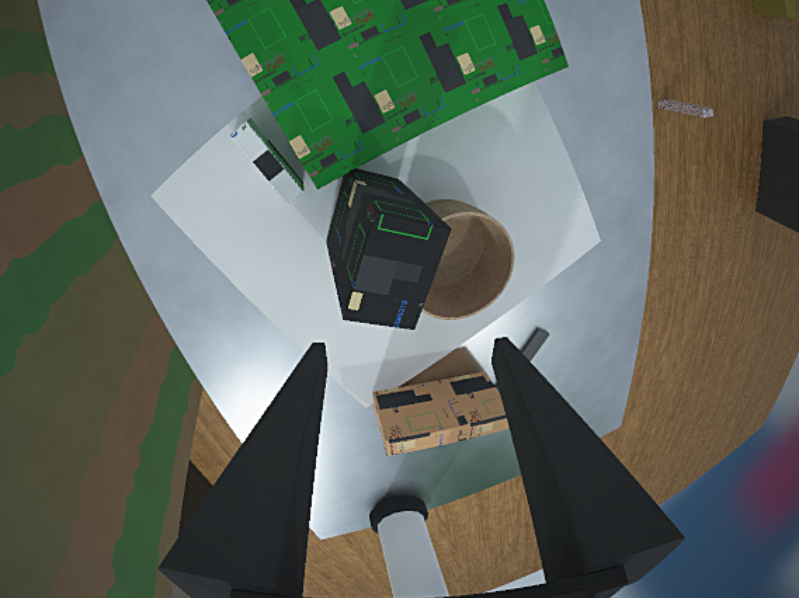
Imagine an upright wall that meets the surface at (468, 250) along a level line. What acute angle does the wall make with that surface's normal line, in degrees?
0°

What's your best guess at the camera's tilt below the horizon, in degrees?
57°

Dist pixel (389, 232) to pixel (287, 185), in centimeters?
11.2 centimeters

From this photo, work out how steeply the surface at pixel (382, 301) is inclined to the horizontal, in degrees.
0°

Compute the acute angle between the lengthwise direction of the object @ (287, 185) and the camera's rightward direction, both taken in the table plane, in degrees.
57°

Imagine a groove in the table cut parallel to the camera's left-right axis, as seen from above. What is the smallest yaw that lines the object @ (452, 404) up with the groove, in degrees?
1°

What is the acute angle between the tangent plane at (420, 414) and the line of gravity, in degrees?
0°

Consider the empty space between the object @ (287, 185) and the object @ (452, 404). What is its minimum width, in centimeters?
23.2 centimeters

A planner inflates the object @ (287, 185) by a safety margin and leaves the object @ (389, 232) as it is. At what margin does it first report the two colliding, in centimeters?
3.0 centimeters

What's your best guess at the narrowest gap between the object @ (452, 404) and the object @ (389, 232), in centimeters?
16.5 centimeters

